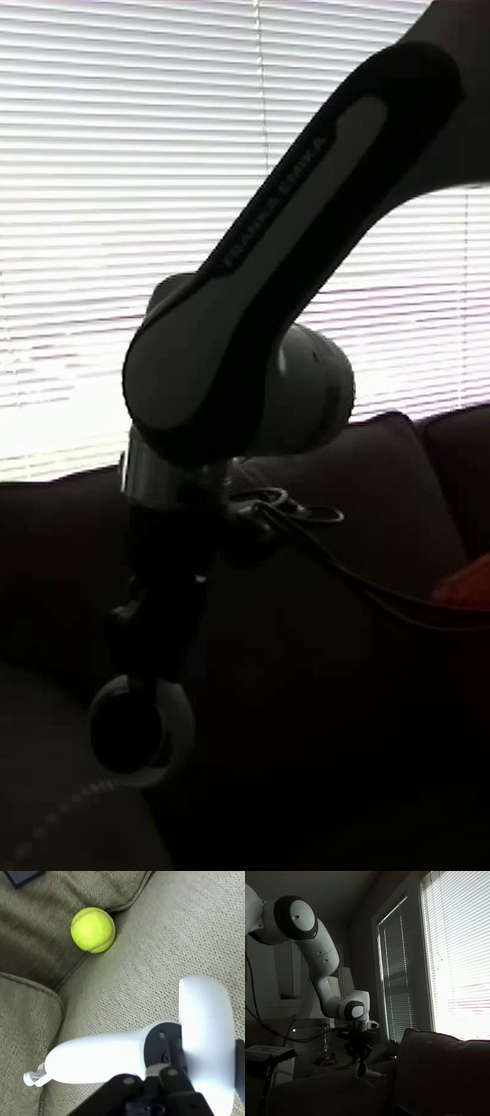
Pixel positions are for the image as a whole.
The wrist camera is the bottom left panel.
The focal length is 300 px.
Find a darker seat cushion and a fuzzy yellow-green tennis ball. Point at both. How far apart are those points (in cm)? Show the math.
Darker seat cushion: at (20, 930), depth: about 41.8 cm
Fuzzy yellow-green tennis ball: at (93, 930), depth: about 41.0 cm
Difference in the image plane: about 10.3 cm
Depth difference = 41.8 - 41.0 = 0.8 cm
Straight-line distance = sqrt(difference in the image plane^2 + depth difference^2) = sqrt(10.3^2 + 0.8^2) = 10.3 cm
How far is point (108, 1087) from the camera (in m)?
0.116
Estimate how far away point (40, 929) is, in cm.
42.5
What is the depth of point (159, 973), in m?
0.310
